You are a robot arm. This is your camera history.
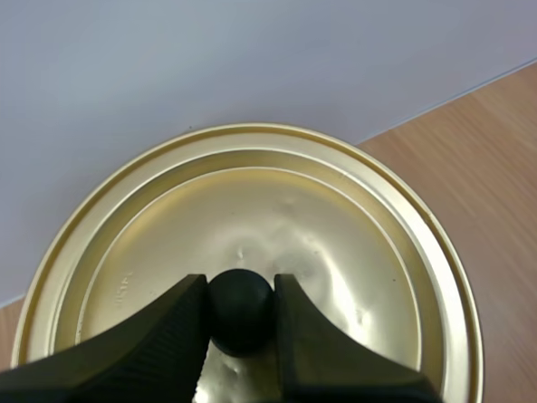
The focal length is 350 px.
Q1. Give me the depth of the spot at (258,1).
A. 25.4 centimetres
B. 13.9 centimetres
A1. B

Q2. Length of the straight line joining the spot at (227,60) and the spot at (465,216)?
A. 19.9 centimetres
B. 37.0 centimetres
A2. A

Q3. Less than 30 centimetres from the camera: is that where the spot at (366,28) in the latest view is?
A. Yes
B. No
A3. A

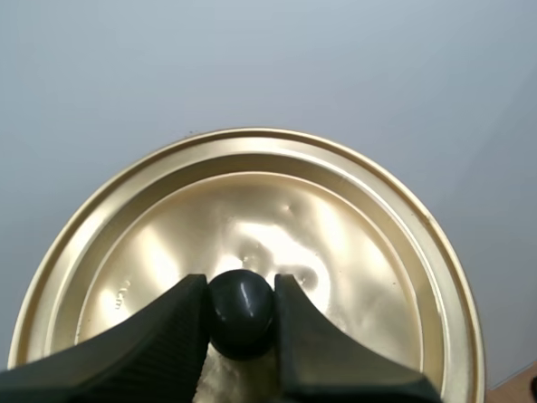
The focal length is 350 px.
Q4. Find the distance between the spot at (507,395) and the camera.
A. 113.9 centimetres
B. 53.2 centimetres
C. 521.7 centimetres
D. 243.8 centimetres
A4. B

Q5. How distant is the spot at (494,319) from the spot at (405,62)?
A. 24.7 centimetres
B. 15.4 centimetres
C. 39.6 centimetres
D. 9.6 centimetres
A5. C

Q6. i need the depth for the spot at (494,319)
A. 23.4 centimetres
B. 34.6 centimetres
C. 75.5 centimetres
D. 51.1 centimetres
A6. D

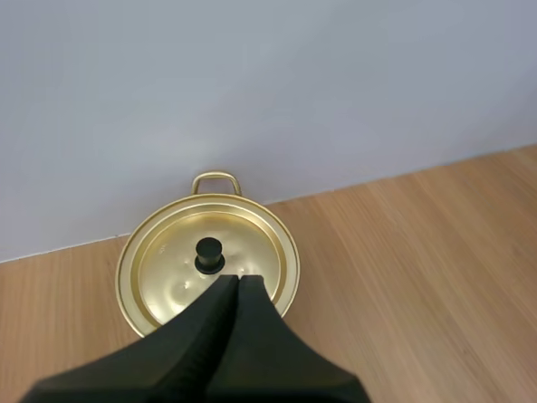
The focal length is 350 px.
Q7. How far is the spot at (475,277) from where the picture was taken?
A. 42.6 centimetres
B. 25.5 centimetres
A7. A

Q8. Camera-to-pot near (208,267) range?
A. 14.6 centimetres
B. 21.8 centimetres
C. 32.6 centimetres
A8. C

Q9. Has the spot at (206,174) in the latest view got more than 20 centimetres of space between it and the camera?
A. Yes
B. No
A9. A

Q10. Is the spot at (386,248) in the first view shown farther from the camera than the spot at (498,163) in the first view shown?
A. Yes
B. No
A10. B

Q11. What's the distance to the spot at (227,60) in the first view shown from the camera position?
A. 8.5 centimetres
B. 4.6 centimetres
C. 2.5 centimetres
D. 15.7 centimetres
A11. D

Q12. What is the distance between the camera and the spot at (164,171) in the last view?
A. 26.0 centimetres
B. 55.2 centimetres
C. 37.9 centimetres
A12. C

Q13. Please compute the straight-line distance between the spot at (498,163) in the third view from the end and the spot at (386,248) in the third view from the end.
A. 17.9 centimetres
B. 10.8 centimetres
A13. A

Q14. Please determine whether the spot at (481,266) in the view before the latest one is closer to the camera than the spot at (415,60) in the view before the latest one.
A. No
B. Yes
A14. A

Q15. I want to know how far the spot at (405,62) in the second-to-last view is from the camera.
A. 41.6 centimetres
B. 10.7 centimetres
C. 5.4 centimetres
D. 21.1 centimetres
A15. A

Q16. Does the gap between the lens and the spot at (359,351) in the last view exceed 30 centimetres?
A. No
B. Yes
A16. B

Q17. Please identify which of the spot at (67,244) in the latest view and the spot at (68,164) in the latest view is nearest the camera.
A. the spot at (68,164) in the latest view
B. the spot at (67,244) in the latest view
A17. A

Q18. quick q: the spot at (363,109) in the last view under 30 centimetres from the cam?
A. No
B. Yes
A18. A

